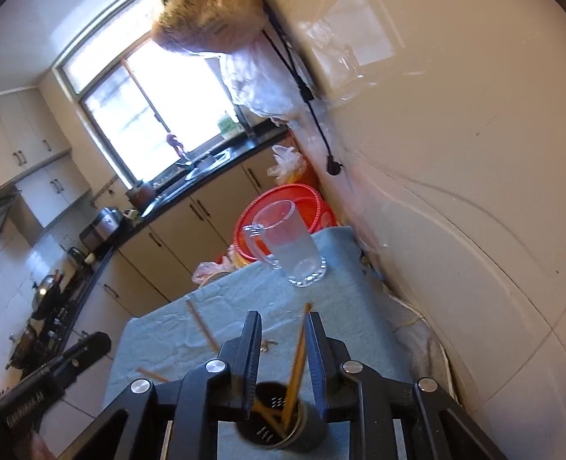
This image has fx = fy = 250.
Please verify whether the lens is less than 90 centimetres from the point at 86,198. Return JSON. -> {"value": false}
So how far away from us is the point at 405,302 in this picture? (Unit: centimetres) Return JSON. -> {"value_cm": 53.7}
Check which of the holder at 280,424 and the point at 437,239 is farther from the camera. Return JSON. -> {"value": "point at 437,239"}
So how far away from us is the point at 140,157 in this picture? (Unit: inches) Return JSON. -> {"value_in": 73.5}
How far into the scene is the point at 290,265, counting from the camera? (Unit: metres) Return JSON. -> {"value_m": 0.464}
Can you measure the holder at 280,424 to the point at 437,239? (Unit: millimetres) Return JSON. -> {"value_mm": 296}
